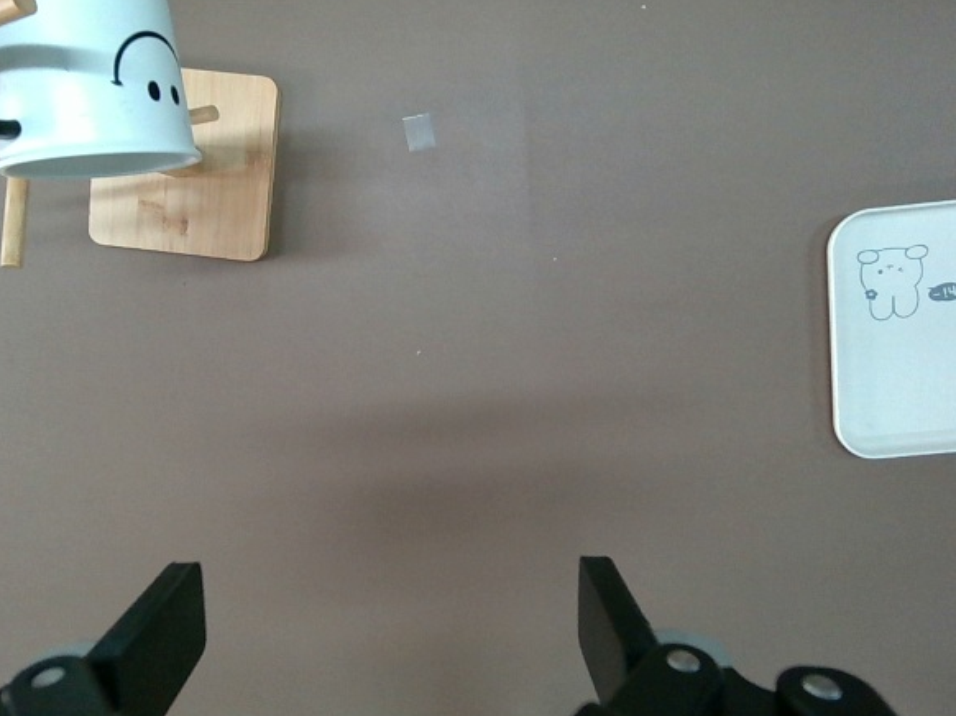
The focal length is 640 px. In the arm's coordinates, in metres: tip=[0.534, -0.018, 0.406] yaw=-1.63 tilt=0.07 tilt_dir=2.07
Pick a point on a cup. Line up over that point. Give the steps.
Cup: at (78, 63)
Spot straight below the gripper: (451, 345)
Gap right in the image: about -0.152 m
Gap up in the image: about 0.169 m
Image right, in the arm's axes = (cos(yaw), sin(yaw)) = (cos(-1.63), sin(-1.63)) = (-0.059, -0.998)
Image up, in the arm's axes = (-sin(yaw), cos(yaw)) = (0.998, -0.059)
Move = gap right * image right + gap up * image up = -0.152 * (-0.059, -0.998) + 0.169 * (0.998, -0.059) = (0.178, 0.142) m
Target = tip + move = (0.534, -0.018) + (0.178, 0.142) = (0.712, 0.124) m
Length of the move = sqrt(0.178^2 + 0.142^2) = 0.228 m
Already lined up (within 0.02 m)? 0.228 >= 0.02, so no
